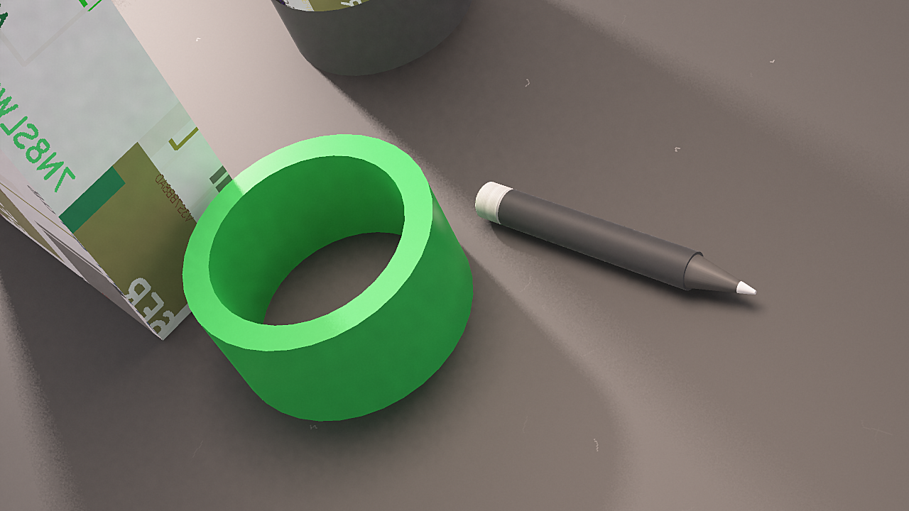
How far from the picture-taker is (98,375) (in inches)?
22.70

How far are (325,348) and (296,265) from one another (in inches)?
3.69

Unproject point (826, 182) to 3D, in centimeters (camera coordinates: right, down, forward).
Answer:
(13.5, -2.6, 52.2)

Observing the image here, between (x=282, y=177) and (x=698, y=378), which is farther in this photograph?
(x=282, y=177)

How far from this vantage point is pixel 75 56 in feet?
1.614

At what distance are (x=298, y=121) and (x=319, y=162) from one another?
0.090 meters

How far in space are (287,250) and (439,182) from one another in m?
0.067

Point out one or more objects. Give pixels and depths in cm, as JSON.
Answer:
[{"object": "marker", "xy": [604, 240], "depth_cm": 52.0}]

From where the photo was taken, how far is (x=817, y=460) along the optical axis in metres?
0.458

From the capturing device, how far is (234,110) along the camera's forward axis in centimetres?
64.7

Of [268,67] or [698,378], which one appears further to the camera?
[268,67]

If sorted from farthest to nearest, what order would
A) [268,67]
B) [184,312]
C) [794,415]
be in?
[268,67]
[184,312]
[794,415]

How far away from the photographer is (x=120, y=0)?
72.4 cm

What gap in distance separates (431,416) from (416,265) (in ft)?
0.190

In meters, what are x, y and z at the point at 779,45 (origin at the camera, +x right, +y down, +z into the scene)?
(0.128, -0.083, 0.568)

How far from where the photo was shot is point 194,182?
55.3 centimetres

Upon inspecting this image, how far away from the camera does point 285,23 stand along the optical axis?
24.96 inches

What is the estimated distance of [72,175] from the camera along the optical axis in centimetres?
51.1
